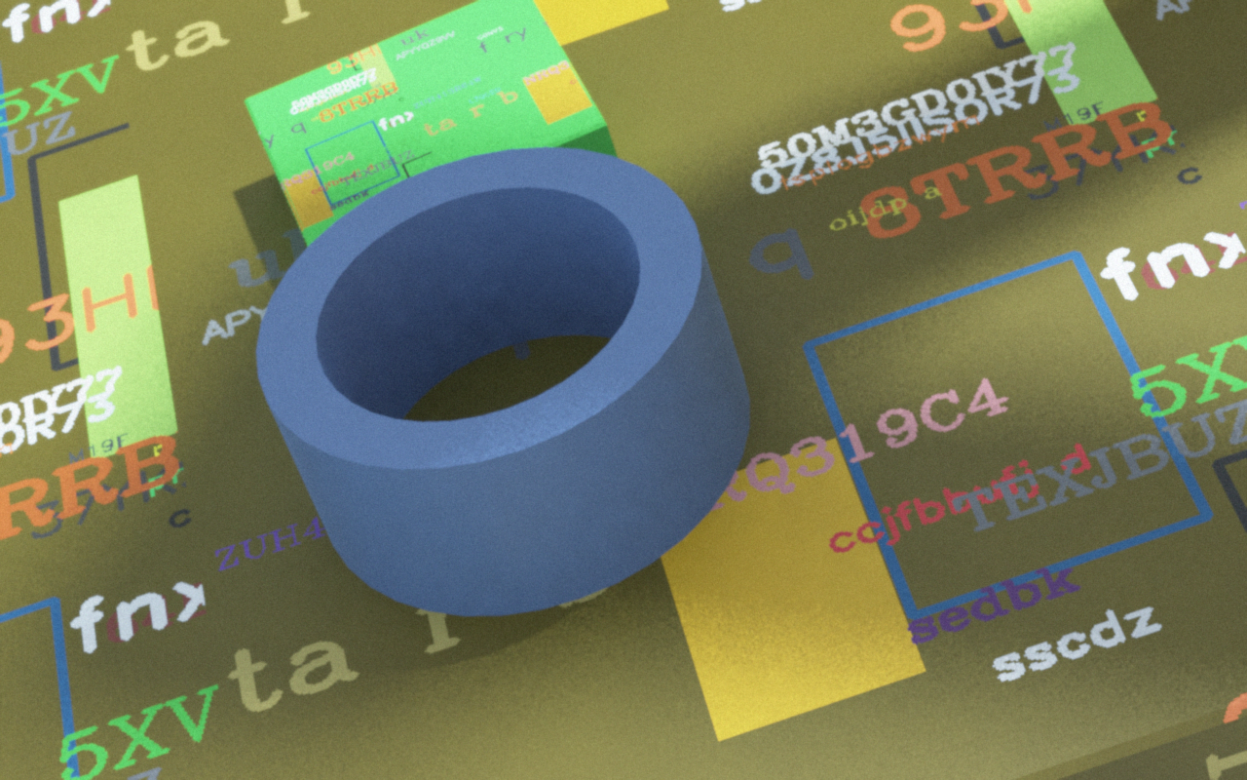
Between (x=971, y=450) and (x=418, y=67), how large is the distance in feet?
0.645

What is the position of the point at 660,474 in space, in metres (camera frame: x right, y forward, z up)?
(0.008, 0.725, -0.019)

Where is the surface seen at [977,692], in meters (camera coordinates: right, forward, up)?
(0.074, 0.685, -0.063)

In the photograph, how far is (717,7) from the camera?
2.878 feet

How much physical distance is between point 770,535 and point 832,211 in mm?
107

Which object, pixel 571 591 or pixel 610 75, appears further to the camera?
pixel 610 75

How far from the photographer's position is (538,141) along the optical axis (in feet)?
2.664

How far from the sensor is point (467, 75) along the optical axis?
839 millimetres

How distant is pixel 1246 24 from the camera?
817mm

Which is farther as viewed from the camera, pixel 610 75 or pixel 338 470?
pixel 610 75

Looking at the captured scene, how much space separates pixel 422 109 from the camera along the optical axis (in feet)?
2.735

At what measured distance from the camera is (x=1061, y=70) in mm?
822

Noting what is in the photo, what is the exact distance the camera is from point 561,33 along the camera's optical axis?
2.908 feet

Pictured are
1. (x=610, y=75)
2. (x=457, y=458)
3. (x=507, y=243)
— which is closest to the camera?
(x=457, y=458)

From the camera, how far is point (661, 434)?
0.720m

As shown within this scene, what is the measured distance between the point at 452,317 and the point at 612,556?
90 mm

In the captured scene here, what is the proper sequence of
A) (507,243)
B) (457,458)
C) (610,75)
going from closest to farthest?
(457,458)
(507,243)
(610,75)

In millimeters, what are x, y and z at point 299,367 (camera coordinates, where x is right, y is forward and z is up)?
(-73, 740, 5)

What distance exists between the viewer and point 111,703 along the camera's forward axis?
29.44 inches

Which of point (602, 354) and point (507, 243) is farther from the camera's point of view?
point (507, 243)

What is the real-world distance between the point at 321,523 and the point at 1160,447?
0.197m

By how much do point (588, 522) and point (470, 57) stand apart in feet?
0.563

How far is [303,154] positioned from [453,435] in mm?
147
